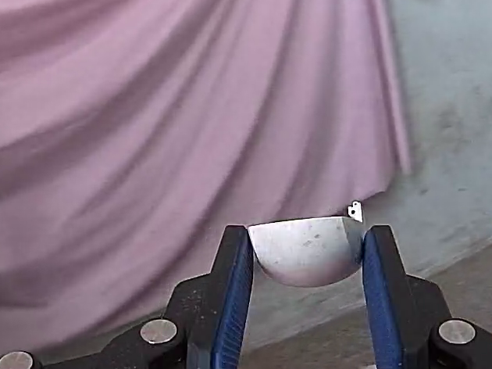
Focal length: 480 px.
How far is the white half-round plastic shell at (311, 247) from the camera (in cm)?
12.3
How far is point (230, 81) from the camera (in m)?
1.111
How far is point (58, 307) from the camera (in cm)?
91.4
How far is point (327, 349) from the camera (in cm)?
117.3
